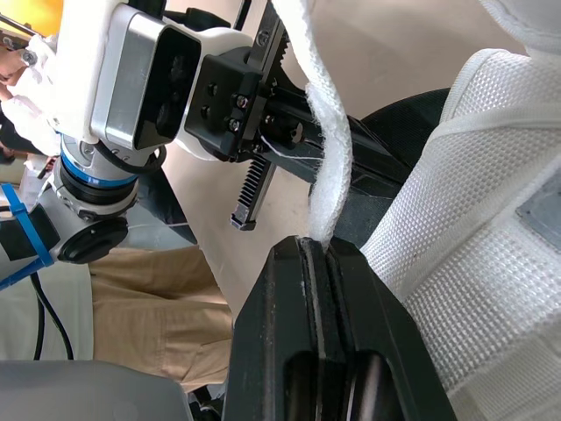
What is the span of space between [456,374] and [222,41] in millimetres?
153

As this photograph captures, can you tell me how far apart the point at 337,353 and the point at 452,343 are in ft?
0.111

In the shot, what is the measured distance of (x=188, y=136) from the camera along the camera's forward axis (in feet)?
0.528

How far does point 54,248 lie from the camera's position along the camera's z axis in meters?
0.295

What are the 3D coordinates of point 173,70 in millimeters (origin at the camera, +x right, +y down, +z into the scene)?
(-36, -48, 115)

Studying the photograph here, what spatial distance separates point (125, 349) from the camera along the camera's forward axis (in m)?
0.709

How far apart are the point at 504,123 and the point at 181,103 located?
11.0cm

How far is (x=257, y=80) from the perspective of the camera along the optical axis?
0.136 meters

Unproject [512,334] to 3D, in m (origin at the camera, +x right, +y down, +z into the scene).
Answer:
(0.046, 0.024, 0.068)

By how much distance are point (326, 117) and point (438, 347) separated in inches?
2.37

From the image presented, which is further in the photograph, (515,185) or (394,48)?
(394,48)

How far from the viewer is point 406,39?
18.3cm

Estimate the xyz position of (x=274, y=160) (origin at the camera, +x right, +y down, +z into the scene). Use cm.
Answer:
(-0.3, -2.3, 15.2)

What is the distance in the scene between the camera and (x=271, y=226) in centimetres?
25.0

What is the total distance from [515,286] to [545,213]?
16 millimetres

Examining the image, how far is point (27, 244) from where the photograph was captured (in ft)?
0.973

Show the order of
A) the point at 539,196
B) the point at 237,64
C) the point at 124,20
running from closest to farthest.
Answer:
the point at 539,196 < the point at 124,20 < the point at 237,64

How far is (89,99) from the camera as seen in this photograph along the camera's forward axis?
10.6 cm

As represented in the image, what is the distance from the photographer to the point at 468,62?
0.382ft

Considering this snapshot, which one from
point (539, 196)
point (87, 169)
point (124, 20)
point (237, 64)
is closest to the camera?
point (539, 196)

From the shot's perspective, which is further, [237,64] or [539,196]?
[237,64]

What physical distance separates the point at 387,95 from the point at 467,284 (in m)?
0.135

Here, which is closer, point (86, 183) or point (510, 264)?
point (510, 264)
